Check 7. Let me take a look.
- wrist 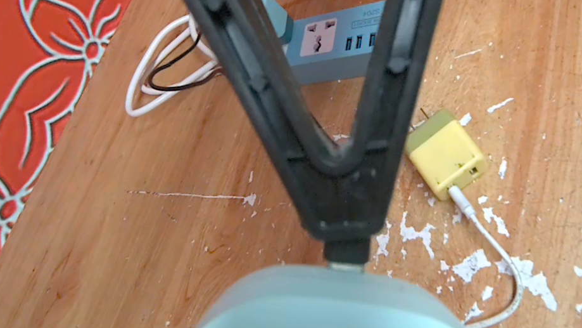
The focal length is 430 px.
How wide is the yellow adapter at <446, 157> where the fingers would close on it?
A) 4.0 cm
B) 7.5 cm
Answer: A
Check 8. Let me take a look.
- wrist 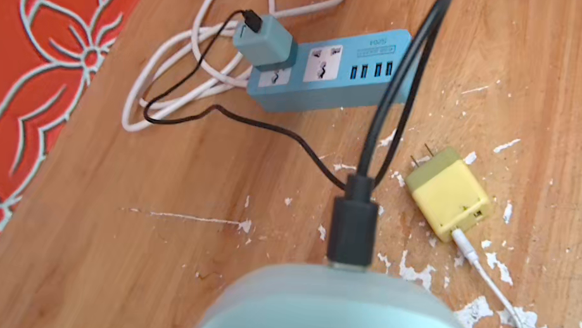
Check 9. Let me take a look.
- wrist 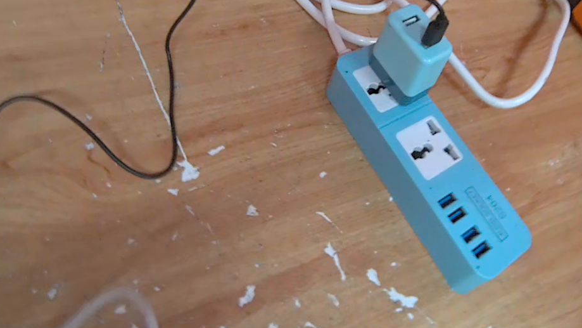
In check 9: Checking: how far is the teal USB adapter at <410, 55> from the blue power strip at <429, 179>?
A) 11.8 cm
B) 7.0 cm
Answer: B
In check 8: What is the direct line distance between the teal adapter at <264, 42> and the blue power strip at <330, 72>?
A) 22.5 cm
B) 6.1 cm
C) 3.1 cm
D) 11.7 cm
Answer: B
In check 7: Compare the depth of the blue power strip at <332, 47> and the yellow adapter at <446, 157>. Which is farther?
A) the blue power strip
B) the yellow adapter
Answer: A
